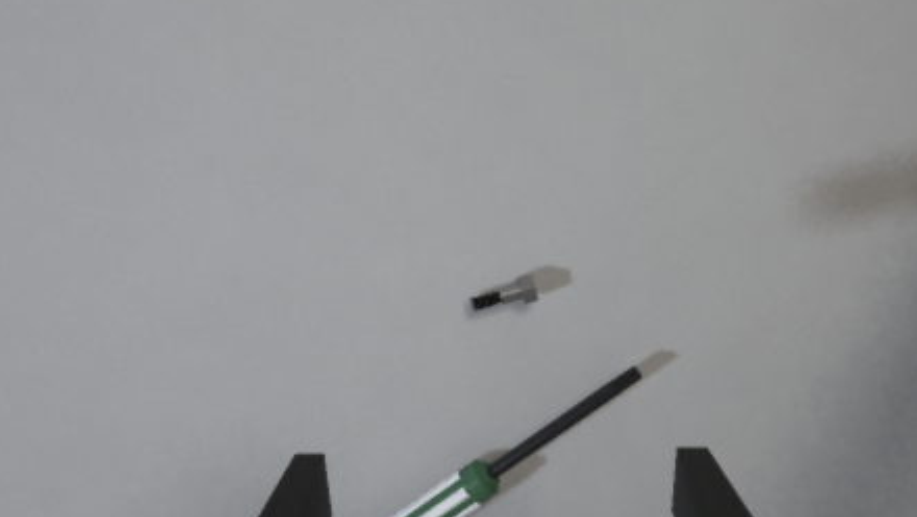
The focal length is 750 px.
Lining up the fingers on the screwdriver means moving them 0.01 m left and 0.08 m down.
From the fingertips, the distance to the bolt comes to 0.10 m.
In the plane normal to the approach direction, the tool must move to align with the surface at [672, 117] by 0.05 m right and 0.06 m up.
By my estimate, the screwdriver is 0.29 m from the camera.
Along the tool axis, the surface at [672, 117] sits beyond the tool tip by 0.11 m.
